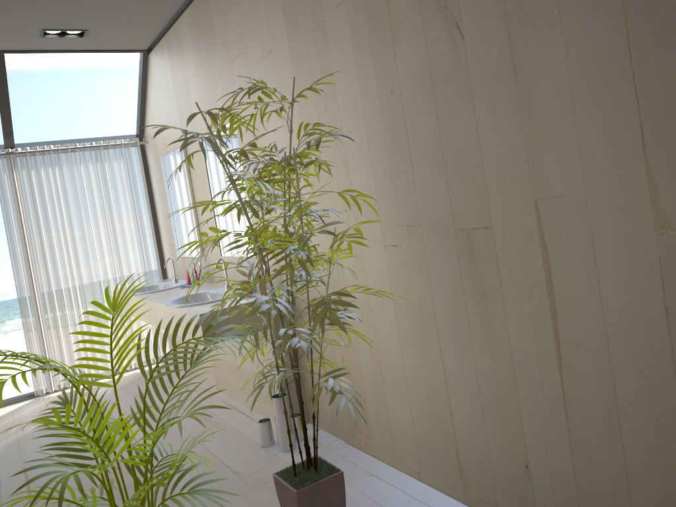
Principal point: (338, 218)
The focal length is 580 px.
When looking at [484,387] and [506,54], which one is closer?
[506,54]

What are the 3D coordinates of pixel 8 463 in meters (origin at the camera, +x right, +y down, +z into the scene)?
(-1.99, 1.48, 3.52)

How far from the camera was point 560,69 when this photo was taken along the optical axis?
5.39ft

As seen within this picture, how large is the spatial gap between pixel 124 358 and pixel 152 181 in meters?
3.96

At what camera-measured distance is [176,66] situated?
14.4 ft

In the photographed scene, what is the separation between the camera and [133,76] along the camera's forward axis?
1490 centimetres

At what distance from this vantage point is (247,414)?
146 inches

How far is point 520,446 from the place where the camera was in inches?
78.6

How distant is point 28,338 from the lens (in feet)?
16.0

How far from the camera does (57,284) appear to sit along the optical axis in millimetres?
5002

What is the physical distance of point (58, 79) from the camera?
14.4 m

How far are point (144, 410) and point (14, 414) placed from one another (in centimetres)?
347

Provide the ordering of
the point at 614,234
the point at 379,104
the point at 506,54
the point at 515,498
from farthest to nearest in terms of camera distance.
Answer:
1. the point at 379,104
2. the point at 515,498
3. the point at 506,54
4. the point at 614,234

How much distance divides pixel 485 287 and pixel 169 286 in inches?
134

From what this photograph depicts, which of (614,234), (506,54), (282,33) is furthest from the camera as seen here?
(282,33)

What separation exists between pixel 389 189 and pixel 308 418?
5.47ft

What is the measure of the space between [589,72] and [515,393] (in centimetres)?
107

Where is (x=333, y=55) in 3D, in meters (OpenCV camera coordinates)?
(-0.02, -0.72, 2.59)

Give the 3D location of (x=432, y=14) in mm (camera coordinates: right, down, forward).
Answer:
(328, -709, 2035)

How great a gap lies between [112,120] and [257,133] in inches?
498

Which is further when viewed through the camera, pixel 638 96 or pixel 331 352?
pixel 331 352

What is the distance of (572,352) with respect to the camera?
1758mm

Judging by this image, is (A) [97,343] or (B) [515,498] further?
(B) [515,498]
